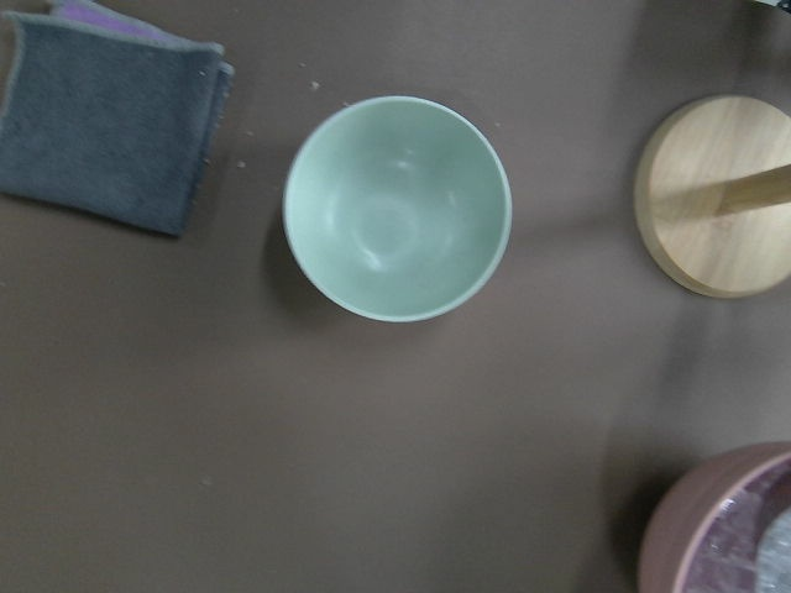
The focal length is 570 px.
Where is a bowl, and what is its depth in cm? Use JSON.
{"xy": [397, 203], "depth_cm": 38.8}
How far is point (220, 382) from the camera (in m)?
0.38
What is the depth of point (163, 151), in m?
0.36
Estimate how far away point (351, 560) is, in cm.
38.7
